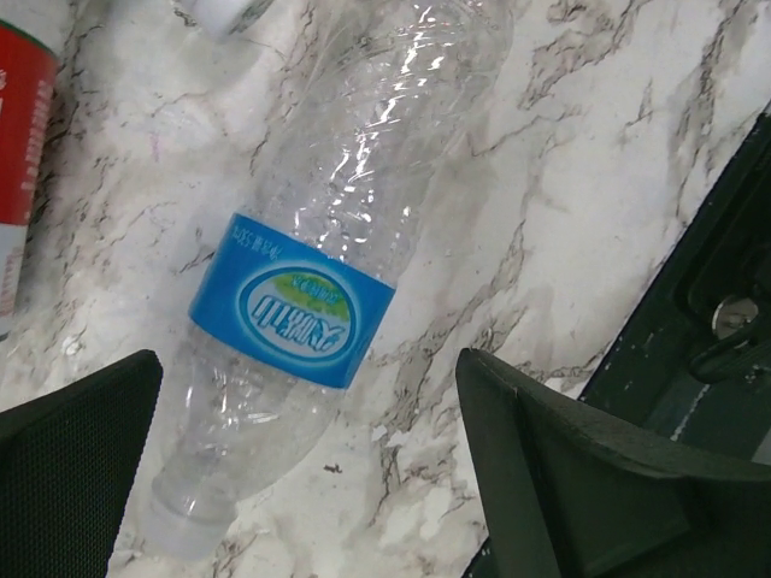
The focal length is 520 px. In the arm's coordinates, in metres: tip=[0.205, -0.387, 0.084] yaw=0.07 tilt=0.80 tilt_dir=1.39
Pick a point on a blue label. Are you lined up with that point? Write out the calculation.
Blue label: pixel (287, 304)
Where the gripper would land, going straight down: (298, 351)
Error right in the image ≈ -0.003 m
Error up in the image ≈ 0.015 m
Image right, in the arm's axes = (cos(yaw), sin(yaw)) = (cos(0.07), sin(0.07)) = (0.998, 0.070)
Image up, in the arm's axes = (-sin(yaw), cos(yaw)) = (-0.070, 0.998)
Move = error right × image right + error up × image up = -0.003 × (0.998, 0.070) + 0.015 × (-0.070, 0.998) = (-0.004, 0.015) m
Goal = tip + move = (0.205, -0.387) + (-0.004, 0.015) = (0.201, -0.372) m
Length of the move = √((-0.004)² + 0.015²) = 0.016 m
Lined up (within 0.02 m)? 0.016 < 0.02, so yes
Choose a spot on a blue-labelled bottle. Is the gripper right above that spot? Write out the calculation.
Blue-labelled bottle: pixel (311, 259)
Where the gripper would land, going straight down: (298, 351)
Error right in the image ≈ 0.004 m
Error up in the image ≈ 0.028 m
Image right, in the arm's axes = (cos(yaw), sin(yaw)) = (cos(0.07), sin(0.07)) = (0.998, 0.070)
Image up, in the arm's axes = (-sin(yaw), cos(yaw)) = (-0.070, 0.998)
Move = error right × image right + error up × image up = 0.004 × (0.998, 0.070) + 0.028 × (-0.070, 0.998) = (0.002, 0.028) m
Goal = tip + move = (0.205, -0.387) + (0.002, 0.028) = (0.207, -0.359) m
Length of the move = √(0.002² + 0.028²) = 0.028 m
Lined up (within 0.02 m)? 0.028 ≥ 0.02, so no
